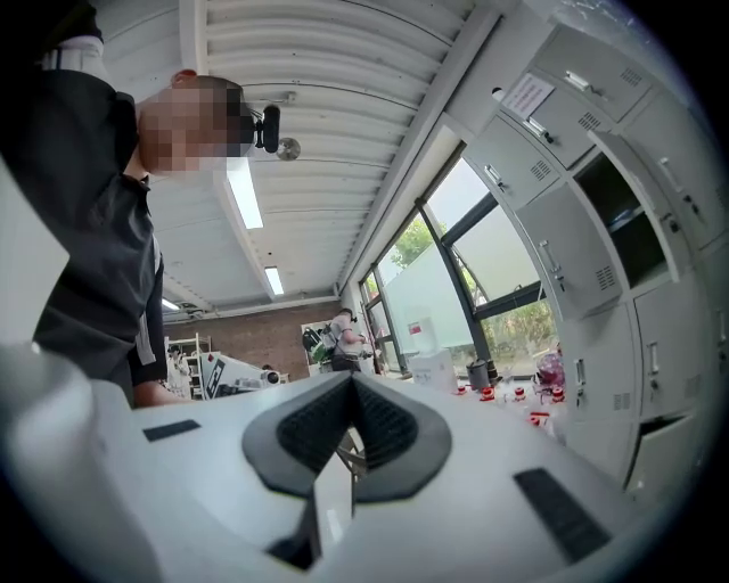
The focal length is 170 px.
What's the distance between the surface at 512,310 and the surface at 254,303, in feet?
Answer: 17.2
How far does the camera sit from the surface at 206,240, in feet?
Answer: 6.8
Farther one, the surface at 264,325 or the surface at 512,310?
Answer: surface at 264,325
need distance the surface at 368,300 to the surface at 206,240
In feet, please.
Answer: 11.7
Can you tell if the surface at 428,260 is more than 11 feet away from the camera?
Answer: nope
